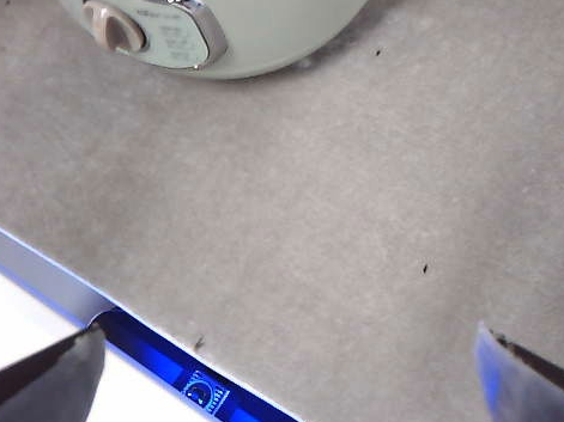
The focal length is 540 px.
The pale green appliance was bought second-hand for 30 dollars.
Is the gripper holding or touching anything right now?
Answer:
No, nothing
Please compute the straight-line distance between the surface at (540,301) and the pot located at (268,10). Reply in plain English.
Answer:
My estimate is 25.2 cm.
What's the camera's distance to the surface at (322,75)? Reply in plain English.
Answer:
It's roughly 40.7 cm from the lens.
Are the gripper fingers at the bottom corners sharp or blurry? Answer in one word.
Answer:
Blurry
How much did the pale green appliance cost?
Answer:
30 dollars
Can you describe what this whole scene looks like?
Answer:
A grey, slightly mottled surface fills most of the view, with a few small dark specks on it. The lower part of a pale green rounded appliance with a knob sits at the top left, and a blue-lit strip with a round dial-like marking runs along the surface's edge at the lower left. Blurry gripper fingers show at the two bottom corners.
